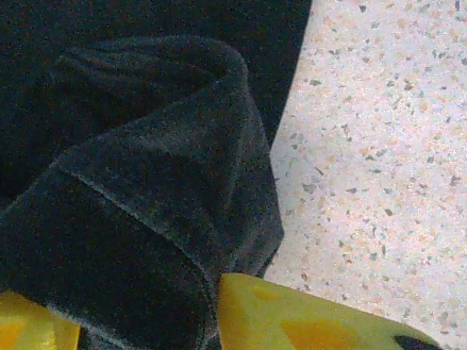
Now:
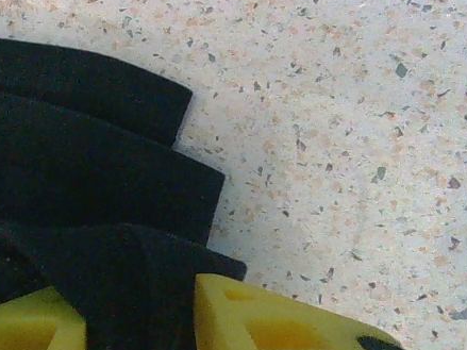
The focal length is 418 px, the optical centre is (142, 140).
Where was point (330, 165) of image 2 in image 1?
out of view
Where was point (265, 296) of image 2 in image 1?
on the gripper
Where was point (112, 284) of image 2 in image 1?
on the gripper
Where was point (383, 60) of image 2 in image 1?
out of view
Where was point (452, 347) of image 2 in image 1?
out of view
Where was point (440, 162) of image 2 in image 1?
out of view
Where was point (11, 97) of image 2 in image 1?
out of view
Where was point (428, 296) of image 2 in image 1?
out of view
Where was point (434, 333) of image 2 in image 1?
out of view
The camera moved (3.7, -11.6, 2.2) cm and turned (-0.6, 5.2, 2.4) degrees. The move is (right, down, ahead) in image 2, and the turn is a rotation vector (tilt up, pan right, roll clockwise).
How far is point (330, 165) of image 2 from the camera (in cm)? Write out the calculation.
Match in image 1: out of view, so can't triangulate
Depth ~ 12.9 cm
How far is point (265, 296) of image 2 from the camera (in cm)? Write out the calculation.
Match in image 1: it moves with the camera, so can't triangulate
Depth ~ 7.7 cm
